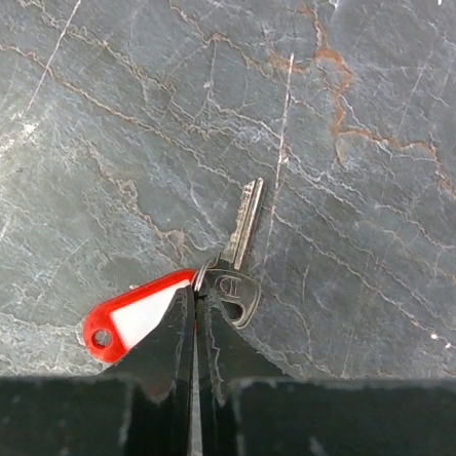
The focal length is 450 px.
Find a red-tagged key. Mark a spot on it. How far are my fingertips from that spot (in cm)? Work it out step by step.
Where the fingertips would meet: pixel (196, 297), depth ≈ 15.0 cm
Red-tagged key: pixel (122, 318), depth ≈ 15.4 cm
Ahead = object depth − fingertip depth = 15.4 − 15.0 = 0.4 cm
Right of the fingertips ≈ -2.6 cm
Down from the fingertips ≈ 0.8 cm
Distance = √(ahead² + right² + down²) = √(0.4² + (-2.6)² + 0.8²) = 2.7 cm
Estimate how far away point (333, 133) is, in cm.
15.7
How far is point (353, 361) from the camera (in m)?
0.17
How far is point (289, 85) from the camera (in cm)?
15.4
